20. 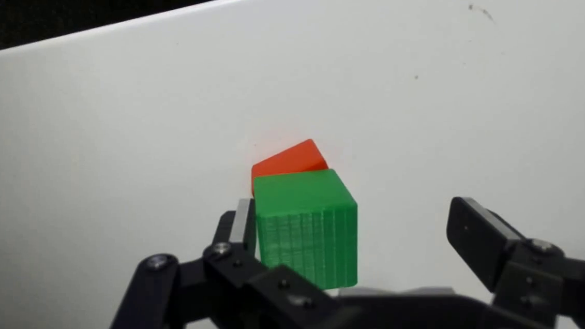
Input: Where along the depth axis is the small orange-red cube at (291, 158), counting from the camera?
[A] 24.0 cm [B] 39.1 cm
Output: [A] 24.0 cm
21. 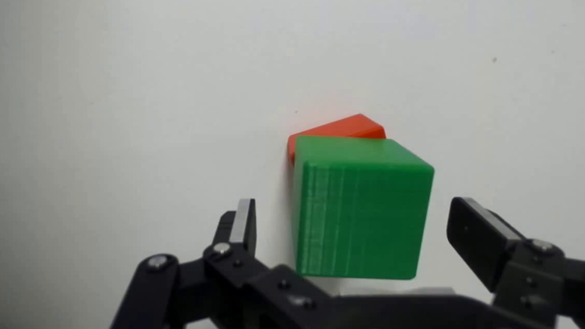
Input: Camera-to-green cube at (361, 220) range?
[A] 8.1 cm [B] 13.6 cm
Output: [B] 13.6 cm
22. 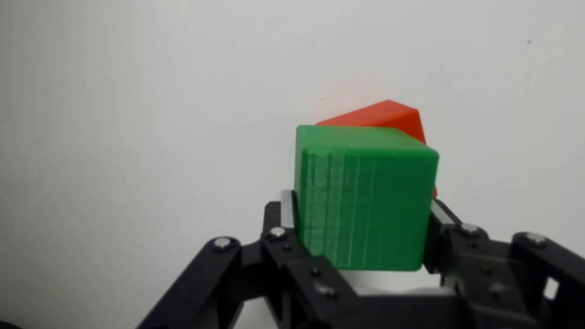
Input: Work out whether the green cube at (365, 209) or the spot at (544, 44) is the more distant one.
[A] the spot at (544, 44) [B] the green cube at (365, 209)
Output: [A] the spot at (544, 44)
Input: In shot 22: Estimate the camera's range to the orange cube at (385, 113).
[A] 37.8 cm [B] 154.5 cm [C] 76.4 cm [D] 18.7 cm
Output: [D] 18.7 cm
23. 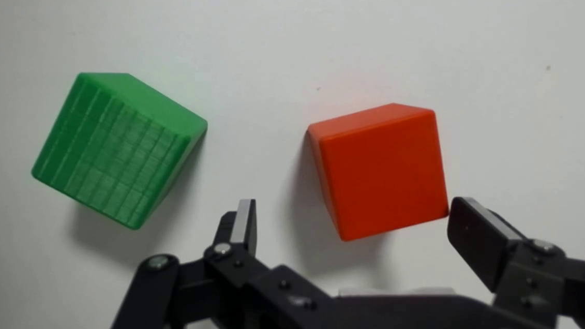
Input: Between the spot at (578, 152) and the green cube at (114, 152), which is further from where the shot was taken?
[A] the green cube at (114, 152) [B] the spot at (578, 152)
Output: [B] the spot at (578, 152)
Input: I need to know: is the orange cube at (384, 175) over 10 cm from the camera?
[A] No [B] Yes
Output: [B] Yes
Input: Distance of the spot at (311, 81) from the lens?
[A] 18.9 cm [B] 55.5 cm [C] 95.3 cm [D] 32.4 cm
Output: [A] 18.9 cm
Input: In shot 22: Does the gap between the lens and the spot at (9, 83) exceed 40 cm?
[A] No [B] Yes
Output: [A] No
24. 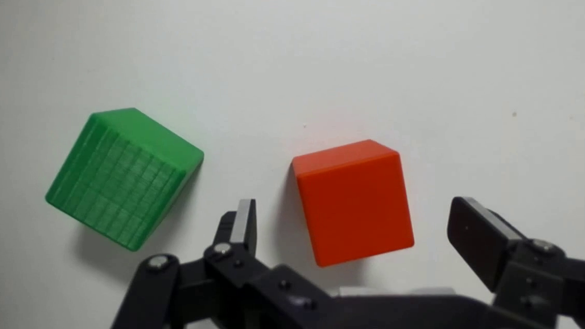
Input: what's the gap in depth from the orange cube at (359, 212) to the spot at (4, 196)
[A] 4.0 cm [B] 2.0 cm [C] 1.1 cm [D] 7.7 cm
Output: [A] 4.0 cm
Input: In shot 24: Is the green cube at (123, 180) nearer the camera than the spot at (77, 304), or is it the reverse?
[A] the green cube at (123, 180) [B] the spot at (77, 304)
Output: [A] the green cube at (123, 180)
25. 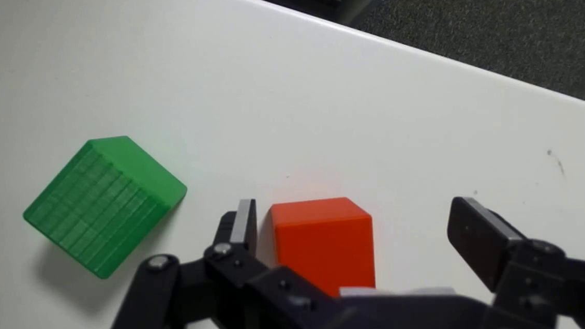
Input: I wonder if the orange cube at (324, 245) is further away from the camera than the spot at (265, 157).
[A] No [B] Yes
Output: [A] No
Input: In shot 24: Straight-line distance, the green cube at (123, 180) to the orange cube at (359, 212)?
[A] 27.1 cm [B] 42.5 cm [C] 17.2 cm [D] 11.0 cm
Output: [D] 11.0 cm
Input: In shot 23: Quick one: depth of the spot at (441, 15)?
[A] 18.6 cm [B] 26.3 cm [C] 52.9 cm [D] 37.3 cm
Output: [A] 18.6 cm
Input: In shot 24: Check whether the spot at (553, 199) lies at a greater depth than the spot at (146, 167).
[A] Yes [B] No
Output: [A] Yes
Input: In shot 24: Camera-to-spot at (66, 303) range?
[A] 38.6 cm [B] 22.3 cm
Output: [B] 22.3 cm
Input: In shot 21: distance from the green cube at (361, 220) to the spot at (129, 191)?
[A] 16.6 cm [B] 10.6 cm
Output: [A] 16.6 cm
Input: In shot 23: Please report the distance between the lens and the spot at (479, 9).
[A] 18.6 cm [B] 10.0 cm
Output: [A] 18.6 cm
